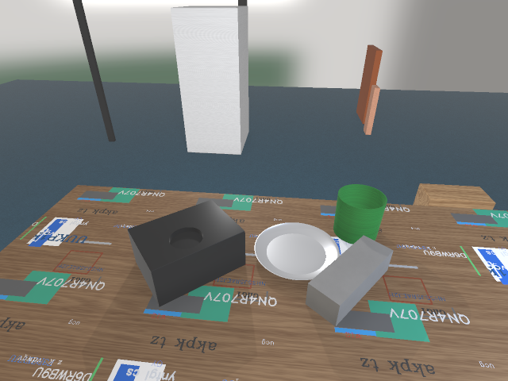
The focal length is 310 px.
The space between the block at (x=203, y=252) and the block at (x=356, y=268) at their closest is 11.7 cm.
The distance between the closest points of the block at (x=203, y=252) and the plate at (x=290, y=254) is 1.8 cm.
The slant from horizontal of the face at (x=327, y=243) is 24°.
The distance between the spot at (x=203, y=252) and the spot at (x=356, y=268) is 22.0 cm.
